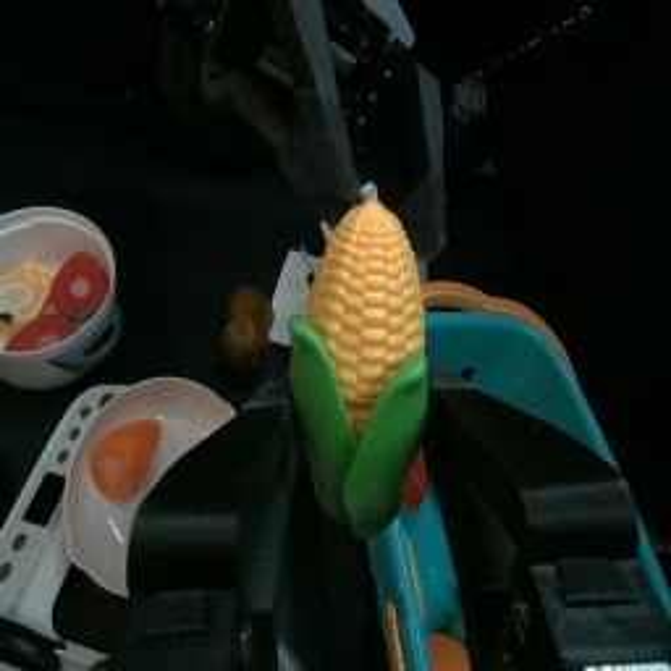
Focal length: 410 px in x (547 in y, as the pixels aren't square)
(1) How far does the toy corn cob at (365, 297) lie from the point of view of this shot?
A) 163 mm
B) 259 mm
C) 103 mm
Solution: C)
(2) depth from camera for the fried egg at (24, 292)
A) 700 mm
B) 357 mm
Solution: B)
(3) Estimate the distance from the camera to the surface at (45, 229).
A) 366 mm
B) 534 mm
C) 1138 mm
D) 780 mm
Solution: A)
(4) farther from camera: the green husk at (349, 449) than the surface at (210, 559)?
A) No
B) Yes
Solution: B)
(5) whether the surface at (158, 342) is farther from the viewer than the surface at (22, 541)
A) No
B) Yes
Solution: B)
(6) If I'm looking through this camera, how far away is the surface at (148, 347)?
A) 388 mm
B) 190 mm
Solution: A)
